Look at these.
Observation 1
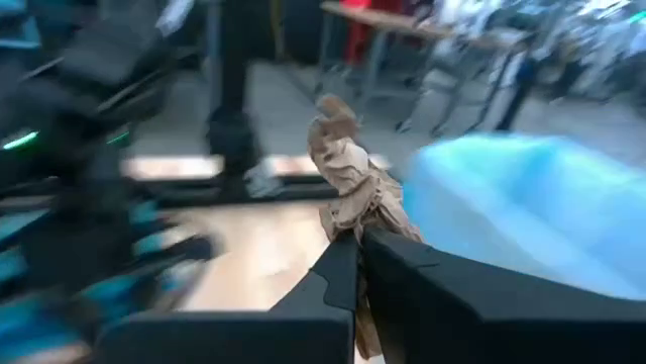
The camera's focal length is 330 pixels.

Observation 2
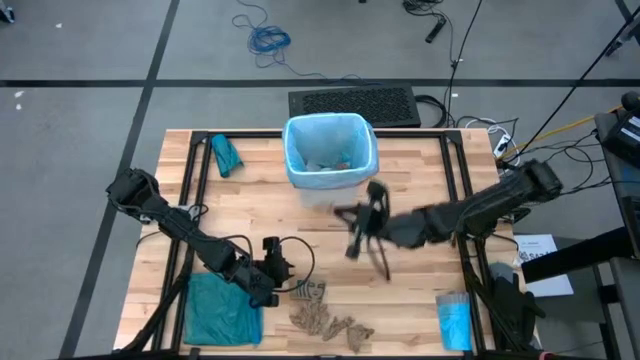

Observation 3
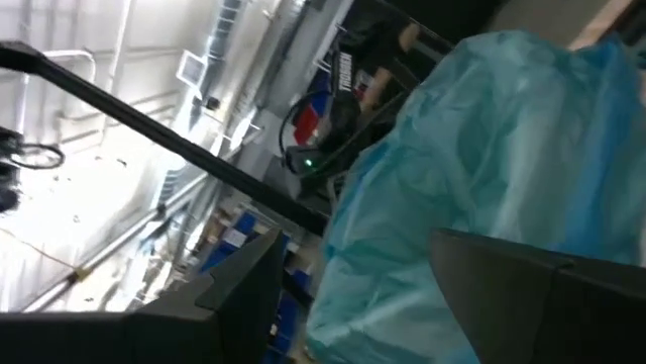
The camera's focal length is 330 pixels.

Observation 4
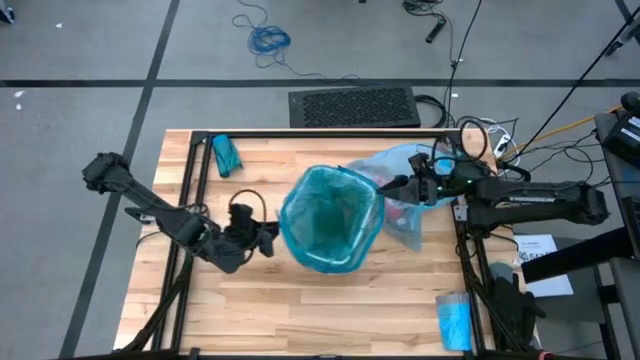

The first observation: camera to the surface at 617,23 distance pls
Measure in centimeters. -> 484.8cm.
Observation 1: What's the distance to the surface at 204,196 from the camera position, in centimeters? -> 57.2cm.
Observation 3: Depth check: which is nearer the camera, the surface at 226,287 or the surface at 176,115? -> The surface at 226,287.
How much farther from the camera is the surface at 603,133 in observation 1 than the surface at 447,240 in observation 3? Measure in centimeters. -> 438.8cm.
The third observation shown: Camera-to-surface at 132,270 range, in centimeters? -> 439.0cm.
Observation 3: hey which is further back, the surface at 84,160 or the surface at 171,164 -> The surface at 171,164.
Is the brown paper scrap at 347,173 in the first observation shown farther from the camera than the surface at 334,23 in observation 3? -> No.
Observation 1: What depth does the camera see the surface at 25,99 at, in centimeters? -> 20.3cm.
